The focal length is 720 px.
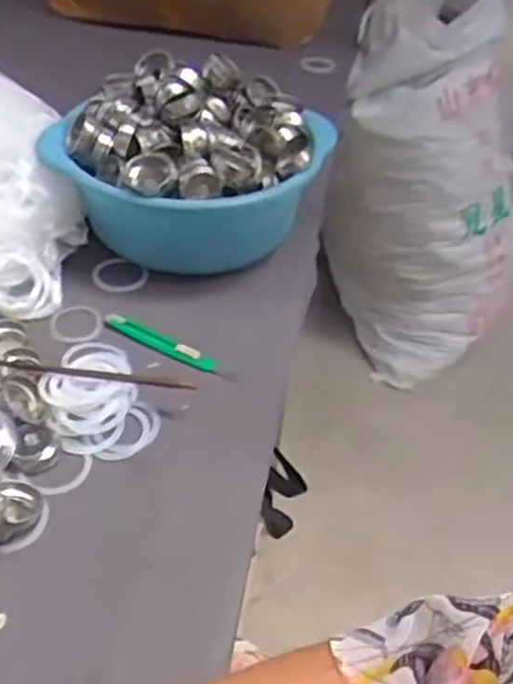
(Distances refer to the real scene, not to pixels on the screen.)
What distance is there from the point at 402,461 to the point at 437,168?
607mm

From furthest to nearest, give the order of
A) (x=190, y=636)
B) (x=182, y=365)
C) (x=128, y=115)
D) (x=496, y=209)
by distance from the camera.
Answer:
(x=496, y=209)
(x=128, y=115)
(x=182, y=365)
(x=190, y=636)

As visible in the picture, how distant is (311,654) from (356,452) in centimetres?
119.7

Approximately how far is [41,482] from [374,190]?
1075 millimetres

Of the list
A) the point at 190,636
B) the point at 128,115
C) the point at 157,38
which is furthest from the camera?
the point at 157,38

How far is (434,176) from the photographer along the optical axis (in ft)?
4.708

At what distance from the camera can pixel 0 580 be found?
52.0cm

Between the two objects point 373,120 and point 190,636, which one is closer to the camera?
point 190,636

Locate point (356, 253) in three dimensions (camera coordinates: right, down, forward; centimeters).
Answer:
(22.0, -19.5, 159.2)

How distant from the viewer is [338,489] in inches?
56.65

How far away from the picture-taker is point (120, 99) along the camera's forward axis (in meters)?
0.769

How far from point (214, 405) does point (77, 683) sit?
24.5 cm

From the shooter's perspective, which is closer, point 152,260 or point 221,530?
point 221,530

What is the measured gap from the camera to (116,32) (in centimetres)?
127.8

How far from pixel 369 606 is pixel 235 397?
784mm

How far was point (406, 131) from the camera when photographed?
1369mm

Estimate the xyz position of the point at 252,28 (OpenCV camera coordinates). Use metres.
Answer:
(-0.015, -1.064, 2.477)

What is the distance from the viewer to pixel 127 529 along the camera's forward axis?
1.803 ft

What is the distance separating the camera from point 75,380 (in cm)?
63.0

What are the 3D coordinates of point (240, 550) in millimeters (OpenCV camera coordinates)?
(-12, 159, 546)

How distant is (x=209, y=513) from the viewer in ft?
1.832

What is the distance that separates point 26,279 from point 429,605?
52.4cm

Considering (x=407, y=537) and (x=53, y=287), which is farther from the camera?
(x=407, y=537)
